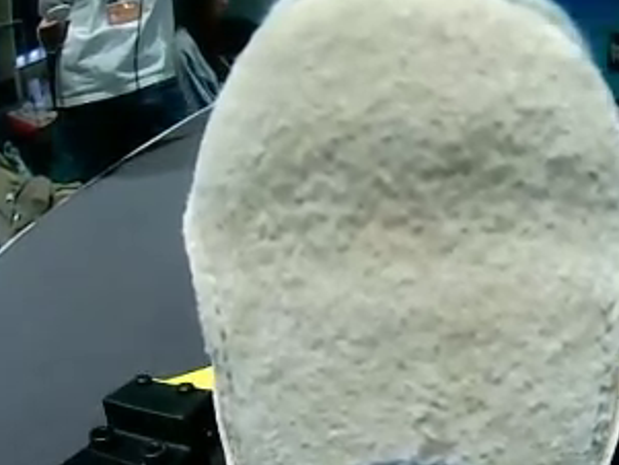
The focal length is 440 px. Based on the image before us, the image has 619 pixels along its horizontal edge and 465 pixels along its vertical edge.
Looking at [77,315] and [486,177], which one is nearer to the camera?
[486,177]

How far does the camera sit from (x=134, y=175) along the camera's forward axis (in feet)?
1.36

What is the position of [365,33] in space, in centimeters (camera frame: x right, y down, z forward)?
(0.5, -2.2, 4.5)

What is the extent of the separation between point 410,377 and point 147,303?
19.1 cm

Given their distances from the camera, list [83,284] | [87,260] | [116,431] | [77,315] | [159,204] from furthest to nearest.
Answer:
[159,204] > [87,260] > [83,284] > [77,315] > [116,431]

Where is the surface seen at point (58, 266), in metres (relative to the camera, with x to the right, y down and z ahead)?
(-0.176, 0.025, 0.265)

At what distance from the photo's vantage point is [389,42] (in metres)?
0.04

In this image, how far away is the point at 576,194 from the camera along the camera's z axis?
4.4 centimetres

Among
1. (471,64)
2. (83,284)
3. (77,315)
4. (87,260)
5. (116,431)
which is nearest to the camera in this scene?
(471,64)

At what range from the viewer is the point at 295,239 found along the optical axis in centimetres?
5.2

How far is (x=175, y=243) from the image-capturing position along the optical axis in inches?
10.51

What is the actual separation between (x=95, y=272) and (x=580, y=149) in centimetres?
26.9

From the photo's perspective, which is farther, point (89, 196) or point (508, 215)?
point (89, 196)

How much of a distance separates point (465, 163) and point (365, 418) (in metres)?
0.03

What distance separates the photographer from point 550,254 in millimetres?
45

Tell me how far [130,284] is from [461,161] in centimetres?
22.4

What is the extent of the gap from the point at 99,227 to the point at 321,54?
312 mm

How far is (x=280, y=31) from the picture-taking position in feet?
0.16

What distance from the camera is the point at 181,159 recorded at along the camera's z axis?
0.44m

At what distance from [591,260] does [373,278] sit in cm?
2.7

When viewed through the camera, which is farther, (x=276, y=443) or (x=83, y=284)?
(x=83, y=284)

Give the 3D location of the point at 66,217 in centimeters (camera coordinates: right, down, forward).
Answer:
(-22.0, -0.9, 34.7)

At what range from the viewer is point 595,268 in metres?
0.04
